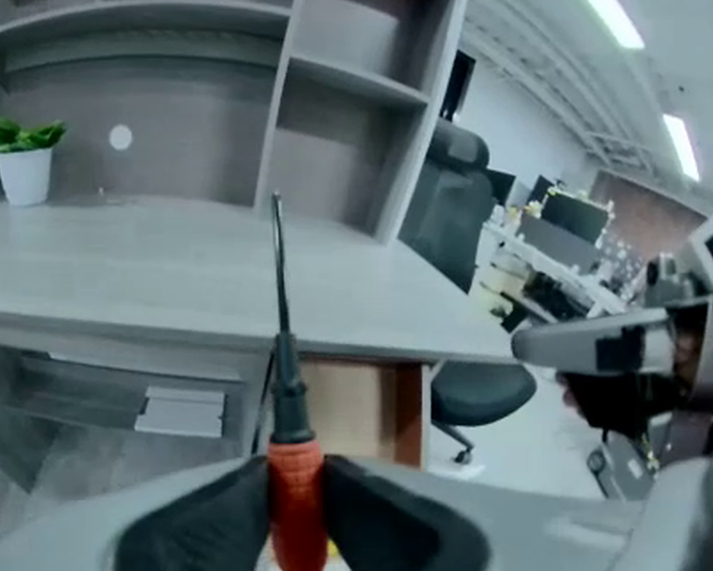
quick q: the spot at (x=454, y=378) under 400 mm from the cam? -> no
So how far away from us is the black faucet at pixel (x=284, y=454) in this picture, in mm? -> not in view
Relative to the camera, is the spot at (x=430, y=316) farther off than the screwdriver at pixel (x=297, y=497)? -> yes
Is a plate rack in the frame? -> no
